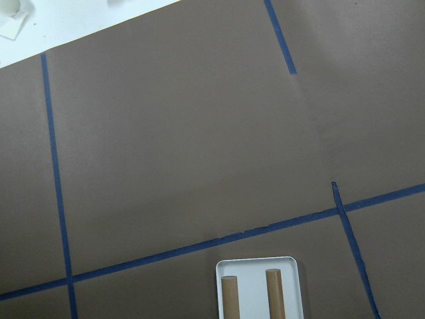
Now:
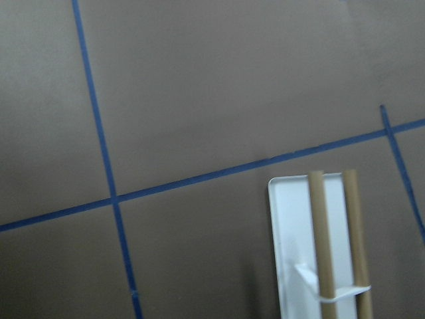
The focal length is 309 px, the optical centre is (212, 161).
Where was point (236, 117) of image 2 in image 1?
[187, 195]
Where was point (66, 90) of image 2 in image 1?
[33, 169]
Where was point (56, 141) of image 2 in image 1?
[21, 219]
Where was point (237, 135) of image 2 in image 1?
[188, 213]
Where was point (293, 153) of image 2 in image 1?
[243, 233]
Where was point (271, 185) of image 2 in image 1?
[218, 268]
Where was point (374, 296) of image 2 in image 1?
out of view
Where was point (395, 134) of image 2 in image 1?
[347, 213]
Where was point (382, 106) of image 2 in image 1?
[333, 183]
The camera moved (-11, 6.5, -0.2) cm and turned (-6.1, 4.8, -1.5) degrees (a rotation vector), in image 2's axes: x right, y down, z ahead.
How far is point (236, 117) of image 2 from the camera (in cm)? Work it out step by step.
Match in image 1: (187, 195)
Lens distortion: small
Corrected for the turn = (187, 195) rotated by (6.1, -4.8, 1.5) degrees = (160, 161)
Shift in x = 160 - 236 = -76 px
Pixels from centre = 160 - 212 = -52 px
Depth = (focal length · move right - pixels from centre · move ahead) / shift = (309 · (-11) - (-52) · (-0.2)) / (-76) = (-3399 - 10.4) / (-76) = -3409.4 / (-76) = 44.9 cm
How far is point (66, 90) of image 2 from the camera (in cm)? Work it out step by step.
Match in image 1: (33, 169)
Lens distortion: small
Corrected for the turn = (33, 169) rotated by (6.1, -4.8, 1.5) degrees = (-4, 130)
Shift in x = -4 - 66 = -70 px
Pixels from centre = -4 - 212 = -216 px
Depth = (focal length · move right - pixels from centre · move ahead) / shift = (309 · (-11) - (-216) · (-0.2)) / (-70) = (-3399 - 43.2) / (-70) = -3442.2 / (-70) = 49.2 cm
